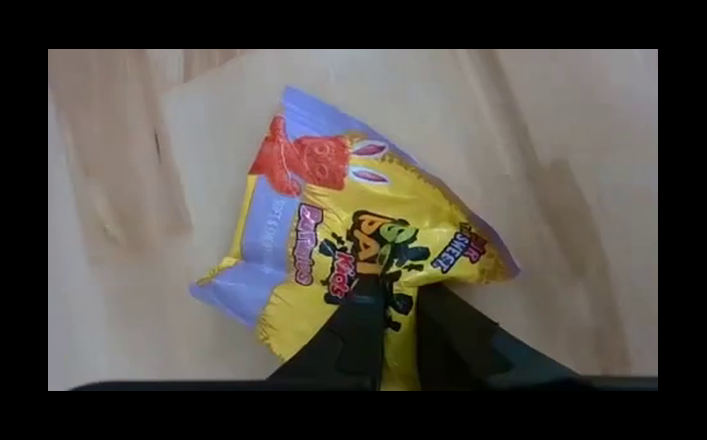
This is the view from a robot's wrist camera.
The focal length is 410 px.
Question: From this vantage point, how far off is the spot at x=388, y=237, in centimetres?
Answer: About 9.7 cm.

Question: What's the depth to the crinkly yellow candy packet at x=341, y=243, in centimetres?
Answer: About 10.0 cm.

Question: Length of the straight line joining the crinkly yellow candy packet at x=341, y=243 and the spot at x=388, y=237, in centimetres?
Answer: About 1.2 cm.

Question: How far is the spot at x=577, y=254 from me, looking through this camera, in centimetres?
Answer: About 9.9 cm.

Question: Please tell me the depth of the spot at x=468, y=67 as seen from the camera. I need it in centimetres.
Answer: About 10.9 cm.

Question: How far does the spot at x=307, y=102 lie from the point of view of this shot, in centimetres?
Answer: About 11.1 cm.

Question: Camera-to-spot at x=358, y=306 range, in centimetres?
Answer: About 8.5 cm.

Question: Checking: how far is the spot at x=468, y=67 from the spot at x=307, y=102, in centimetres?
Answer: About 4.4 cm.

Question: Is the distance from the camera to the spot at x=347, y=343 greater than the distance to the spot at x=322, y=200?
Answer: No.

